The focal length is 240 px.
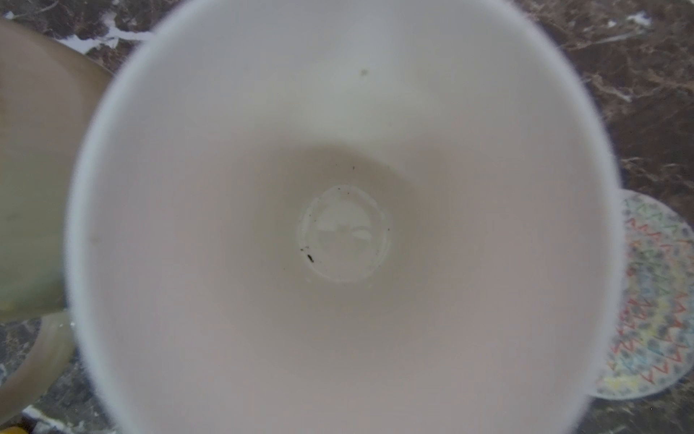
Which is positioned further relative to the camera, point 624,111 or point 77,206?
point 624,111

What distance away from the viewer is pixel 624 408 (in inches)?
5.29

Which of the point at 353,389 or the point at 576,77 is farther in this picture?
the point at 576,77

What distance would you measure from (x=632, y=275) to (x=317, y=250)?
17.1 centimetres

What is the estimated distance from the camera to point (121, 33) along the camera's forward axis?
0.164 m

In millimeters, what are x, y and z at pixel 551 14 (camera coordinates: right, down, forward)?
(127, -117, 150)

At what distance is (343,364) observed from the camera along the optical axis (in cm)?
6.6

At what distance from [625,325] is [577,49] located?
151 mm

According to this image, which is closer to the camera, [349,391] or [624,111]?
[349,391]

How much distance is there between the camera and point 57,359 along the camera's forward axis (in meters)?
0.108

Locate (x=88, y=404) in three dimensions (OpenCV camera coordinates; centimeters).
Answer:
(-15.9, 10.8, 15.0)

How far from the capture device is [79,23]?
0.544 ft

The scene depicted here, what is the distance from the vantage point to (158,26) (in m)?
0.163

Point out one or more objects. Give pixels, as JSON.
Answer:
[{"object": "cream woven coaster", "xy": [654, 300]}]

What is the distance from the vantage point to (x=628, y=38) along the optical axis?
14.7 cm

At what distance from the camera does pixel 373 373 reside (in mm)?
62

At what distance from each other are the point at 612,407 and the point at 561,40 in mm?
201

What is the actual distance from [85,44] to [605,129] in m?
0.337
